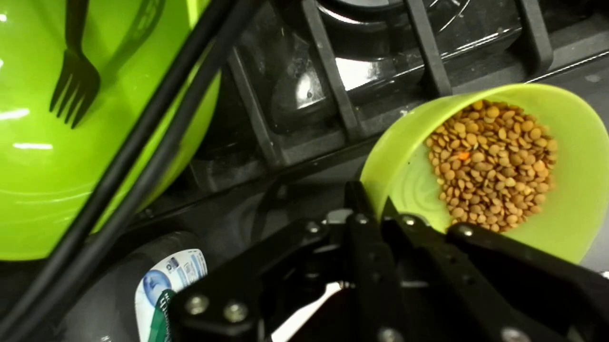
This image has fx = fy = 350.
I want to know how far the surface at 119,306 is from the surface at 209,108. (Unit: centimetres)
16
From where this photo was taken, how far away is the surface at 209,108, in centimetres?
17
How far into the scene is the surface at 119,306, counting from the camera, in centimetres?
24
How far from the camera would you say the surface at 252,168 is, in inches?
10
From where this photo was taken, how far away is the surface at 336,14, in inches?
10
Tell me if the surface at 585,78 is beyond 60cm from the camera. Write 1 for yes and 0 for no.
0
